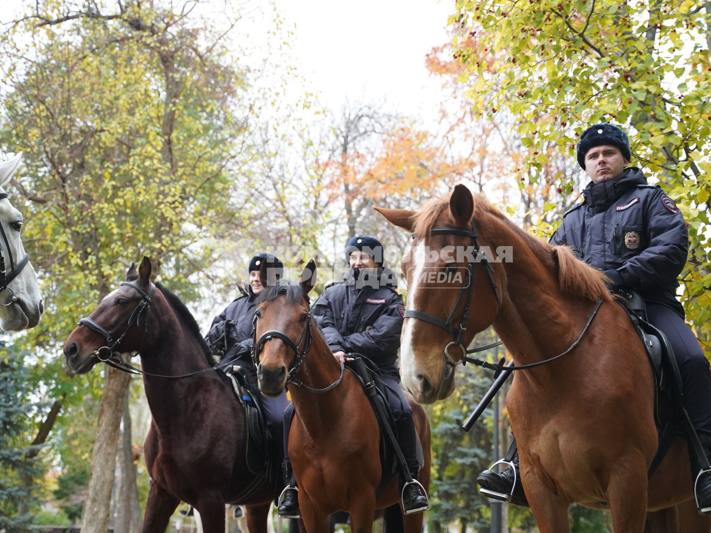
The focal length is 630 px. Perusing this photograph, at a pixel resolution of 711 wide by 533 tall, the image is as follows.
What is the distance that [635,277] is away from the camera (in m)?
4.23

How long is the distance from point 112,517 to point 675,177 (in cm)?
3893

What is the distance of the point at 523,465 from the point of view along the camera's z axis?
4.25 metres

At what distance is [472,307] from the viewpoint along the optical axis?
3569 millimetres

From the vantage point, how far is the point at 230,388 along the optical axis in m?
7.37

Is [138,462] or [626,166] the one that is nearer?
[626,166]

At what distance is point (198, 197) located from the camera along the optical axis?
56.0 feet

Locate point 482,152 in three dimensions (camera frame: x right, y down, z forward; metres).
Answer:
(3.33, -2.99, 16.56)

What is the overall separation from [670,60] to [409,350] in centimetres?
647

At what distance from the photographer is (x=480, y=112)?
933 centimetres

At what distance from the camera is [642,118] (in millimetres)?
8227

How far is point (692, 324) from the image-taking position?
7826 mm

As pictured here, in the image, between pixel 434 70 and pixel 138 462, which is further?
pixel 138 462

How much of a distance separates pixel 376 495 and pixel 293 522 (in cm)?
162

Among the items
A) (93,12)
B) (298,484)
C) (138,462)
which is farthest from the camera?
(138,462)

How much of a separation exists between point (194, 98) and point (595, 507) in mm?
17535

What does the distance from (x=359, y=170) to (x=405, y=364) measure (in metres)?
17.1

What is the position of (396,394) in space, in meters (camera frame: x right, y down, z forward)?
(0.42, 1.32, 6.56)

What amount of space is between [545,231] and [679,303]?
13.3 feet

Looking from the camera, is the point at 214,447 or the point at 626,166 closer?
the point at 626,166

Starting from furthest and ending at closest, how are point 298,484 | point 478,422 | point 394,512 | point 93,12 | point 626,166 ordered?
point 478,422
point 93,12
point 394,512
point 298,484
point 626,166

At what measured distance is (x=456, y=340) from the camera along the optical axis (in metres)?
3.43

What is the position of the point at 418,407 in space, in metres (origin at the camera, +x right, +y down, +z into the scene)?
(0.73, 1.62, 7.32)
